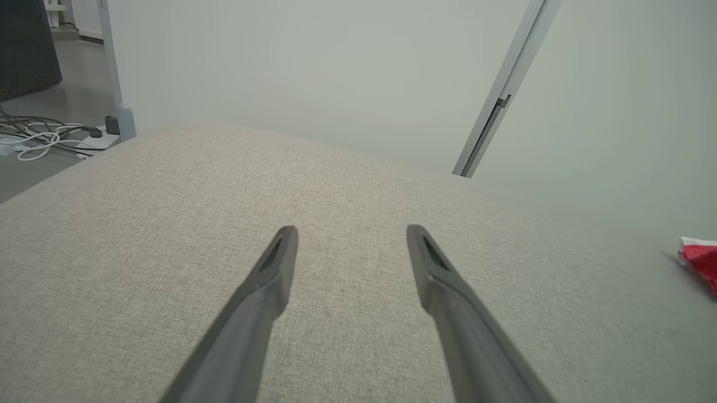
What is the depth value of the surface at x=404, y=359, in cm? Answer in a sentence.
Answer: Along the camera's viewing axis, the surface at x=404, y=359 is 18.8 cm out.
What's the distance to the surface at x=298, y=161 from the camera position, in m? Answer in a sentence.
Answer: Measured from the camera, the surface at x=298, y=161 is 0.396 m away.
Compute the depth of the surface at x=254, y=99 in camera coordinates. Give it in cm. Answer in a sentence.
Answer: In this image, the depth of the surface at x=254, y=99 is roughly 74.5 cm.
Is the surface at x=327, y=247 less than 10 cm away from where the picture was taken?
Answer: no
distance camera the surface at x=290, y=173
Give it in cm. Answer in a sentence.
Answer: The distance between the lens and the surface at x=290, y=173 is 35.6 cm.
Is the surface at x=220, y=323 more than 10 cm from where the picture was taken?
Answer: no
